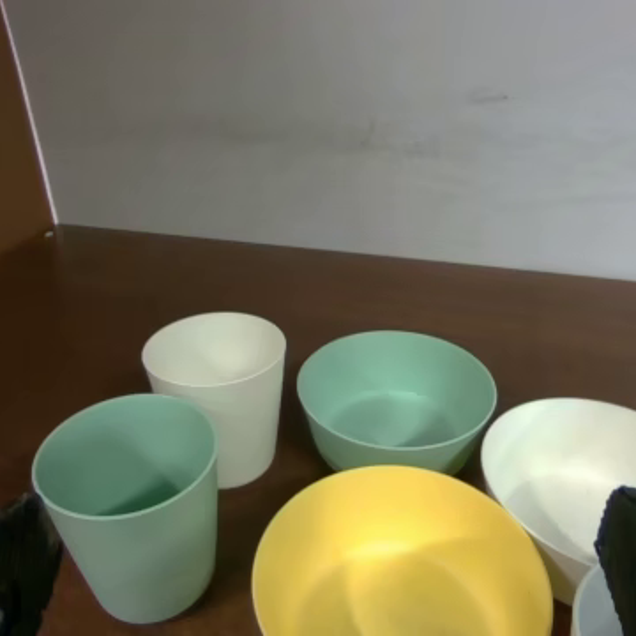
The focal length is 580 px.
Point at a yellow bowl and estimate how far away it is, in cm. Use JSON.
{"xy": [396, 555], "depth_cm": 28.7}
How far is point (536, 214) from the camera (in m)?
0.578
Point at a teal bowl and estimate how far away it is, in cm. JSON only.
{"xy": [396, 389], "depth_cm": 40.9}
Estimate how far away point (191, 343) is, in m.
0.344
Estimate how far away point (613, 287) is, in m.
0.572
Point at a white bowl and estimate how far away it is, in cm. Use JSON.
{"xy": [569, 447], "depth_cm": 34.1}
